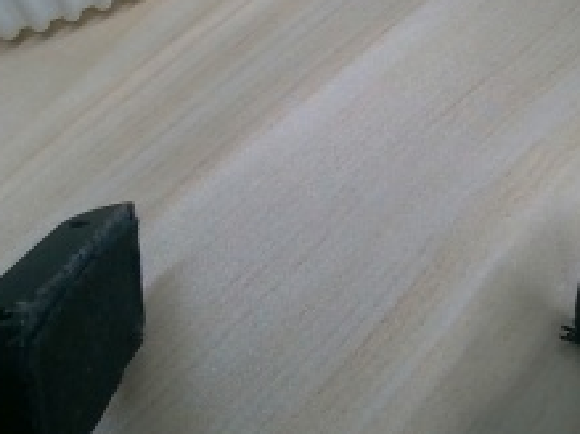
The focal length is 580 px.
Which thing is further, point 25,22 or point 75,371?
point 25,22

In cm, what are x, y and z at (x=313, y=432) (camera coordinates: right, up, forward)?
(0.4, -3.6, 9.7)

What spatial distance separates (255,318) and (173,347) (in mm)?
15

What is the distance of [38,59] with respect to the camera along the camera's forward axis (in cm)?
13.5

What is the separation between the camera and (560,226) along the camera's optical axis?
0.113m

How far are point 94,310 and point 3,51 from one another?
91 millimetres

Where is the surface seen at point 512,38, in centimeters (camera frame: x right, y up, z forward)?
(5.3, 4.3, 13.5)

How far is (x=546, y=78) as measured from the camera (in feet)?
0.423

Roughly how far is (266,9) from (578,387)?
107 mm

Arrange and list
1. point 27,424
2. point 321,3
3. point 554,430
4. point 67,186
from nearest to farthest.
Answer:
point 27,424 → point 554,430 → point 67,186 → point 321,3

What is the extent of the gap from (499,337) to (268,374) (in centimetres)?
4.2

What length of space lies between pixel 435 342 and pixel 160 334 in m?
0.050

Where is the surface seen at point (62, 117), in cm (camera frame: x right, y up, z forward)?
(-5.0, 2.2, 12.7)

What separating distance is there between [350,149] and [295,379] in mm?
49

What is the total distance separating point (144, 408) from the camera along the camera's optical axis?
100 millimetres

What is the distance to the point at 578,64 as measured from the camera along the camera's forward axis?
13.0 cm

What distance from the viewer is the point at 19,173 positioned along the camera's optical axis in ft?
0.398

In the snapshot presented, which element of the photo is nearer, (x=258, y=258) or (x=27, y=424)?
(x=27, y=424)

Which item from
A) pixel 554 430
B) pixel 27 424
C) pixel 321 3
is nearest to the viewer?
pixel 27 424

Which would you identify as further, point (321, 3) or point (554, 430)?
point (321, 3)

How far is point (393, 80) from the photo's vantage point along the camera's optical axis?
0.130 m

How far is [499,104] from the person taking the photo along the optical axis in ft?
0.414

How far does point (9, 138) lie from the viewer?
0.411 feet
